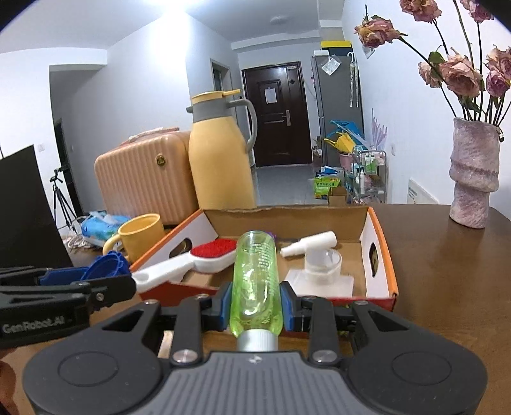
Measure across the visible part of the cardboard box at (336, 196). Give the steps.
Real size: about 18.0 cm
Opposite edges: (327, 196), (347, 196)
Size in pixels = 347 - 327 = 20 px
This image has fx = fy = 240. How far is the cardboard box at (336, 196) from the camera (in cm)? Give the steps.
Depth = focal length * real size / size in pixels = 240 * 18.0 / 20 = 216.0 cm
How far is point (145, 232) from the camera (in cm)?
41.4
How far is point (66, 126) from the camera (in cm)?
291.9
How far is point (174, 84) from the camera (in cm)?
233.3
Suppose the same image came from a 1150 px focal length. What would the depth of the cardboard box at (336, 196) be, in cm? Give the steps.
Depth = focal length * real size / size in pixels = 1150 * 18.0 / 20 = 1035.0 cm
